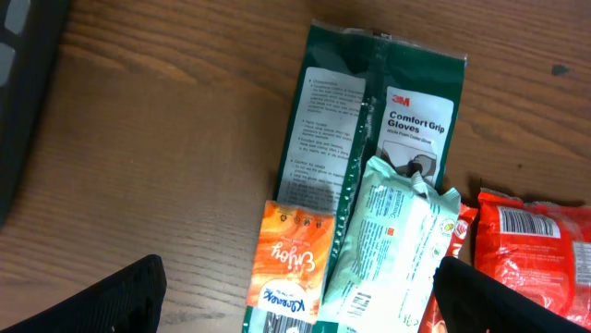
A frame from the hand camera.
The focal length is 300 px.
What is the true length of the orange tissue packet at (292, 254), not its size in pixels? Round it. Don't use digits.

seven centimetres

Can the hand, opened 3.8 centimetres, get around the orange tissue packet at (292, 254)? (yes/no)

no

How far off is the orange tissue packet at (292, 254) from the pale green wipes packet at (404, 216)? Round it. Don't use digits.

eight centimetres

